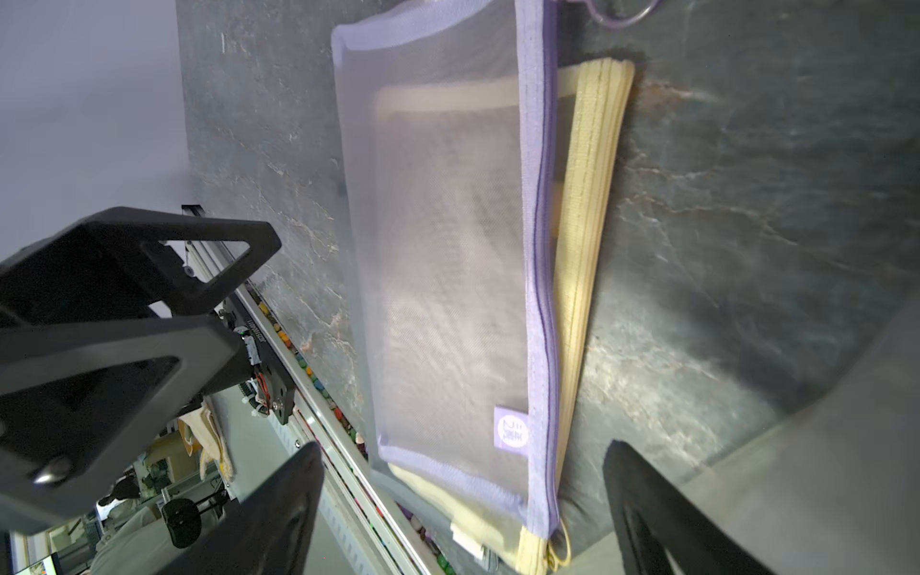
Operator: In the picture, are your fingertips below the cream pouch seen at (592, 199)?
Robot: Yes.
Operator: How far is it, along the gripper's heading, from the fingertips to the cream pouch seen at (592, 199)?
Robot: 5.5 cm.
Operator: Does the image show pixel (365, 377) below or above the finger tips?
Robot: Above.
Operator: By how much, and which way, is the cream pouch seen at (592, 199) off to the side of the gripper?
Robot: 4.7 cm to the right.
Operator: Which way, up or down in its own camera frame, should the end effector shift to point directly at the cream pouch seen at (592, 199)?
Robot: Up.
